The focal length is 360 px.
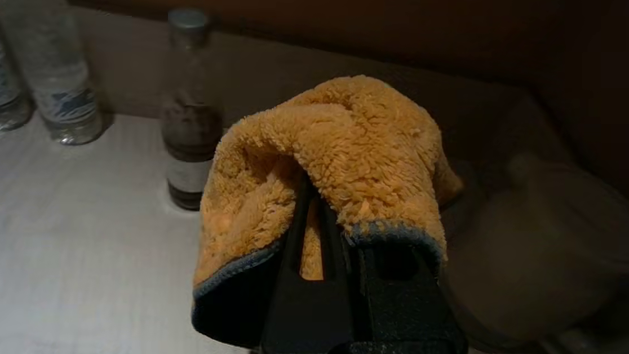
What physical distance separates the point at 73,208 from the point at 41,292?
9.8 cm

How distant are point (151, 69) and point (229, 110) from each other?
0.111m

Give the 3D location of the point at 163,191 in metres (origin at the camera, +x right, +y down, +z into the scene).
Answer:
(-0.189, 0.018, 0.451)

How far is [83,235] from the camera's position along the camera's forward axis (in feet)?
1.280

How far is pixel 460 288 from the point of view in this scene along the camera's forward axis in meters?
0.385

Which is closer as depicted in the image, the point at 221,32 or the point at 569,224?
the point at 569,224

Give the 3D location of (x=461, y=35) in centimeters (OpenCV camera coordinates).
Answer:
(19.0, -18.3, 47.1)

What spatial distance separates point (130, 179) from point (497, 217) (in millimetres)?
421

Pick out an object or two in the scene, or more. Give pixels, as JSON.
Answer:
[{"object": "cloth", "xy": [341, 160]}]

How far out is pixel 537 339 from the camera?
37.9 cm

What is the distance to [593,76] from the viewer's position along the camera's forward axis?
0.430 metres

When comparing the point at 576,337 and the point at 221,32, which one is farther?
the point at 221,32

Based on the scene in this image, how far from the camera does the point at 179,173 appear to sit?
1.284ft

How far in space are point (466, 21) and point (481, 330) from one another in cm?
36.7

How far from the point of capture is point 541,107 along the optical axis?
0.489 m

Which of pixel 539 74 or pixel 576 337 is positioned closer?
pixel 576 337

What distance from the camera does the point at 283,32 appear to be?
17.95 inches

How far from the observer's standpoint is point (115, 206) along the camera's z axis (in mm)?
421
